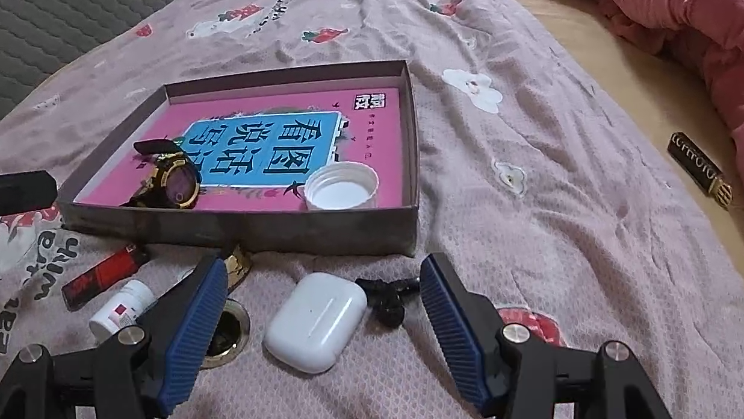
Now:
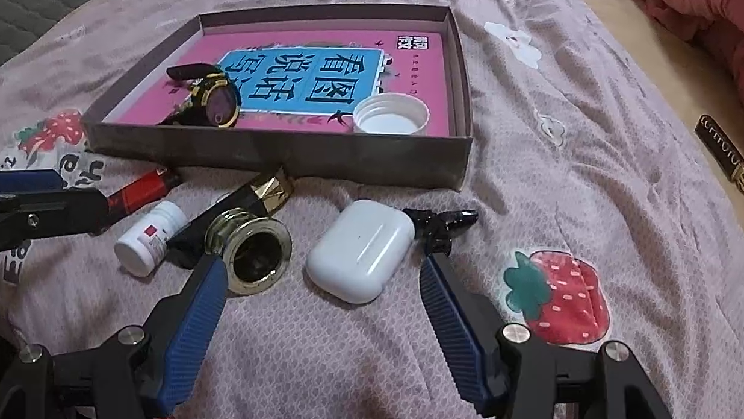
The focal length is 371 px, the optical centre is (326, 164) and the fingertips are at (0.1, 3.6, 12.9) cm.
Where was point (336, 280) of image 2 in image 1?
[292, 352]
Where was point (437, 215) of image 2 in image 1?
[388, 284]
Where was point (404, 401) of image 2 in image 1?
out of view
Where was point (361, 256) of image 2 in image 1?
[313, 330]
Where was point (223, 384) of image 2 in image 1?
out of view
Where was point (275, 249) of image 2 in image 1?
[234, 325]
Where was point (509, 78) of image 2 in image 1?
[466, 129]
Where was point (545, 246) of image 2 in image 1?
[500, 304]
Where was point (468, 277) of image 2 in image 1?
[422, 343]
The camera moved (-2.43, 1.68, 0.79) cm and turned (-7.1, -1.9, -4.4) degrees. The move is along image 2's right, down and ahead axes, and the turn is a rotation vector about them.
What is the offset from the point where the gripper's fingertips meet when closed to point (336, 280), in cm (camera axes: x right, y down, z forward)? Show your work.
Match in image 1: (292, 352)
Lens distortion: too large to triangulate
Depth ~ 17.8 cm
Right of the camera = (x - centre x) * depth / focal length = (336 - 326) * 17.8 / 371 = 0.5 cm
Down from the camera = (y - centre y) * depth / focal length = (280 - 164) * 17.8 / 371 = 5.6 cm
Offset = (right, down, depth) - fingertips = (0.5, 5.6, 17.8) - (0.1, 3.6, 12.9) = (0.4, 2.0, 4.9) cm
Would closing now pinch that exact spot? no
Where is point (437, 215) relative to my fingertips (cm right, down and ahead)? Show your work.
Match in image 1: (388, 284)
Lens distortion: small
Corrected for the turn = (388, 284) rotated by (7.1, 1.9, 4.4) degrees = (391, 240)
Parallax in x = 391 - 437 = -46 px
Pixels from centre = 391 - 326 = 65 px
Depth = (focal length * move right - pixels from centre * move ahead) / parallax = (371 * (-2.43) - 65 * 0.79) / (-46) = (-901.53 - 51.35) / (-46) = -952.88 / (-46) = 20.7 cm
Right of the camera ~ 6.5 cm
Down from the camera ~ 3.0 cm
Offset = (right, down, depth) - fingertips = (6.5, 3.0, 20.7) - (0.1, 3.6, 12.9) = (6.4, -0.6, 7.8) cm
Would closing now pinch that exact spot? no
